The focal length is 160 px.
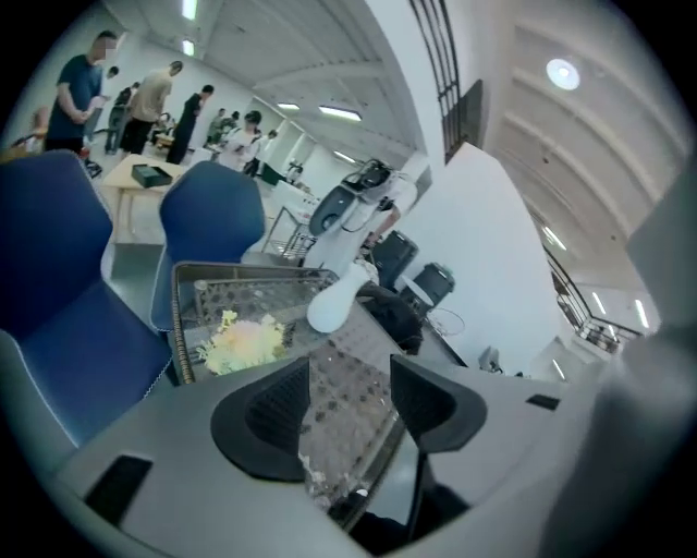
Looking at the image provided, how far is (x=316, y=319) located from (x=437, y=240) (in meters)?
3.336

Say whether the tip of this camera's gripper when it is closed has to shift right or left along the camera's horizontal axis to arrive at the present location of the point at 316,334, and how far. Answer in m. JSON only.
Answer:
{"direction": "left", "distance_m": 0.101}

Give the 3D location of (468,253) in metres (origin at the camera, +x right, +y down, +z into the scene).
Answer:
(2.313, -0.464, 2.790)

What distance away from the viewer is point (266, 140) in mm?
3371

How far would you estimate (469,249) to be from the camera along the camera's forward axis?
2.776m

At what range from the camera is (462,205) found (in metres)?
2.795

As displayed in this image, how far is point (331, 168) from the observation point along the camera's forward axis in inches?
223.08

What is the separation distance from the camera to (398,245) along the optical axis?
2.781 metres

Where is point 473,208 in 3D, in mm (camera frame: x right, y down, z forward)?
(2455, -1368, 2700)

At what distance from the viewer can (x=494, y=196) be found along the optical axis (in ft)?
8.090

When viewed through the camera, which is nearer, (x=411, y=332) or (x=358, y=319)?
(x=358, y=319)

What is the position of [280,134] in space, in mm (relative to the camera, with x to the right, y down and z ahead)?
(-2458, -5061, 4502)

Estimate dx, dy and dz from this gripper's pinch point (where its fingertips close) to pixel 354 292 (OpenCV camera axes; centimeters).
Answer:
(0.4, -1.5, 29.9)

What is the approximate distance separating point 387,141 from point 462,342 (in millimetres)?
4632

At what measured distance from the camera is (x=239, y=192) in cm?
57.7

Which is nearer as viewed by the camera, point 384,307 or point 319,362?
point 319,362

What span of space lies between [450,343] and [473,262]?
171.1 cm

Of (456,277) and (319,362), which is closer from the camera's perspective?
(319,362)

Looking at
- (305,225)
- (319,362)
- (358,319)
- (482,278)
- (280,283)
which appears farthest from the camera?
(482,278)

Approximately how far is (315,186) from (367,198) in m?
5.805

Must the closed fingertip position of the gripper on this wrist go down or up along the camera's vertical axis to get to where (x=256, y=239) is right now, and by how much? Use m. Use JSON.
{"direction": "up", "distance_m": 0.231}

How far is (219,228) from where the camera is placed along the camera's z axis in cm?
56.0

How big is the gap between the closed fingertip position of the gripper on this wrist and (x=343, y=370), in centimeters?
34.2

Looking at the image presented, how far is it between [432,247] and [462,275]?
0.795m

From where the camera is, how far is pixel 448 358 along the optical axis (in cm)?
275.2

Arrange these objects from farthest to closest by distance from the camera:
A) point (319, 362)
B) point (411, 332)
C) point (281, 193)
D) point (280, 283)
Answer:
point (281, 193) → point (411, 332) → point (280, 283) → point (319, 362)

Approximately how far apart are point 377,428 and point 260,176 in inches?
281.09
